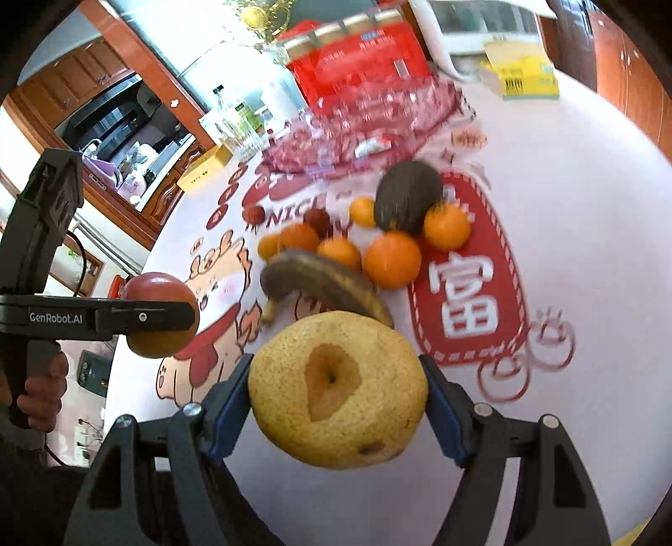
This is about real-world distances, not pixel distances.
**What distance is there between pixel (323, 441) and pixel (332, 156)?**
roughly 0.381 meters

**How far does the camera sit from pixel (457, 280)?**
About 0.190 meters from the camera.

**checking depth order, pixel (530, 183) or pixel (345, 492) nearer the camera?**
That would be pixel (345, 492).

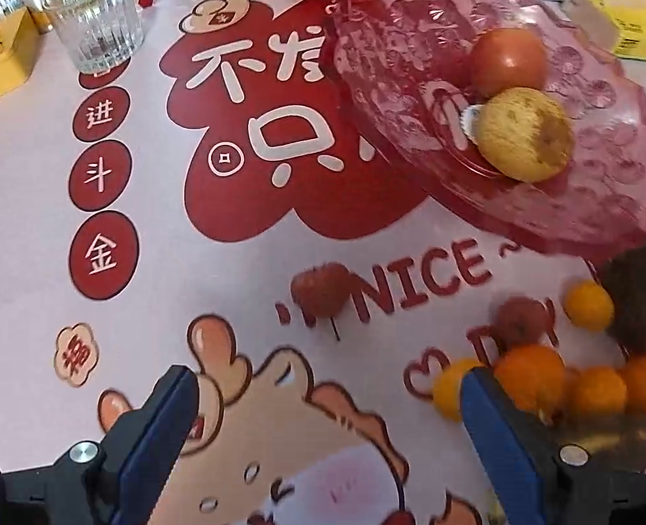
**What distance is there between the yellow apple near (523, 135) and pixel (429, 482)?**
roughly 0.218 meters

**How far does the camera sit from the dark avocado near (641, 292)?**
About 0.198 meters from the camera.

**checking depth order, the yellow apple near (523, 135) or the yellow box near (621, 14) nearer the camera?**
That would be the yellow apple.

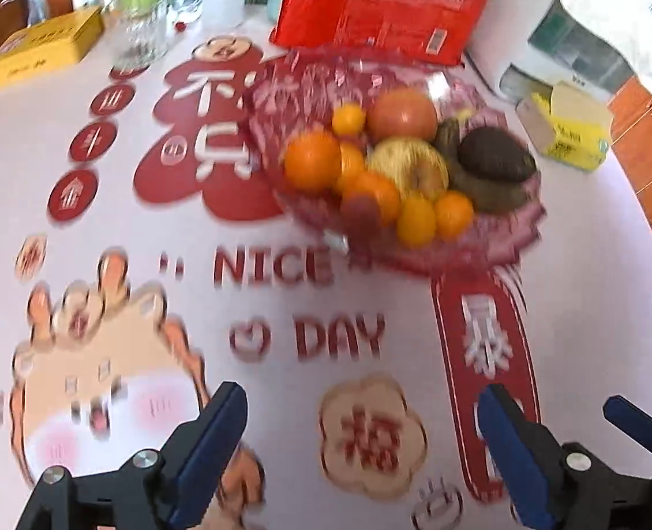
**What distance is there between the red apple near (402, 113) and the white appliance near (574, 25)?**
roughly 0.341 meters

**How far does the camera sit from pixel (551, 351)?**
About 0.293 meters from the camera.

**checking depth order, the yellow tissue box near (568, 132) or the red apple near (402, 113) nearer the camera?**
That would be the red apple.

